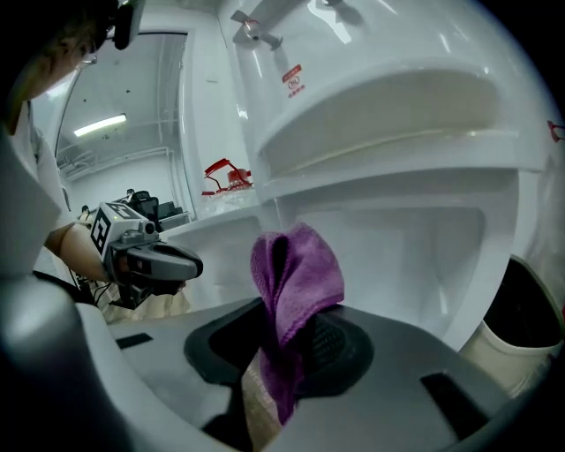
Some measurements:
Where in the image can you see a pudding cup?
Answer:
no pudding cup in this image
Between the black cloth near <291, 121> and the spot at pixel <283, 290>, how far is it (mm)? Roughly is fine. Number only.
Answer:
not in this picture
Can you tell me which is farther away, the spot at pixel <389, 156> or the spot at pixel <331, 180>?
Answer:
spot at pixel <331, 180>
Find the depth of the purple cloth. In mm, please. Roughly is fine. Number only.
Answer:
88
